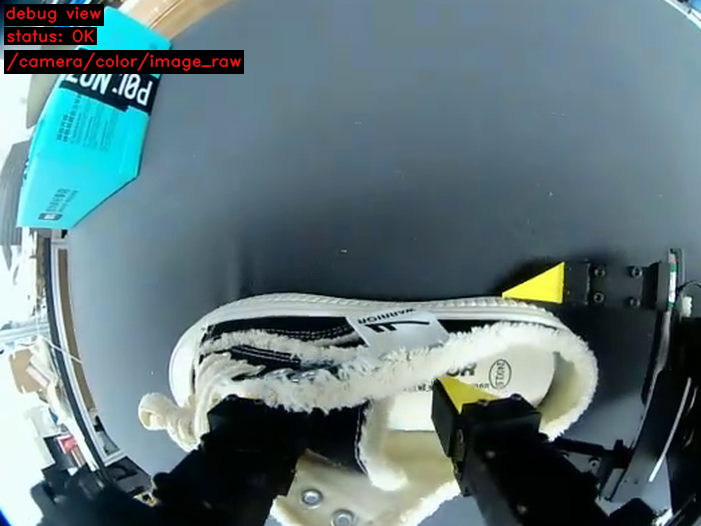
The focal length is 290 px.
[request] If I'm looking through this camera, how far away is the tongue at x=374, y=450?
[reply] 93 millimeters
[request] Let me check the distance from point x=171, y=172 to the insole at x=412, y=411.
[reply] 287 millimeters
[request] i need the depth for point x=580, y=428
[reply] 119 millimeters
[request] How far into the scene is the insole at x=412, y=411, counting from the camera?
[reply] 136 millimeters
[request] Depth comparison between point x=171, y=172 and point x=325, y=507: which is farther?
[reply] point x=171, y=172
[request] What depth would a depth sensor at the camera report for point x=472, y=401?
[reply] 74 millimeters
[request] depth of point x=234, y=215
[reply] 200 millimeters
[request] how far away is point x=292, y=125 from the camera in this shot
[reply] 185 millimeters
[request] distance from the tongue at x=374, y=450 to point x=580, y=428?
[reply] 153 millimeters
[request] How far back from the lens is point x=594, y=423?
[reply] 115 millimeters
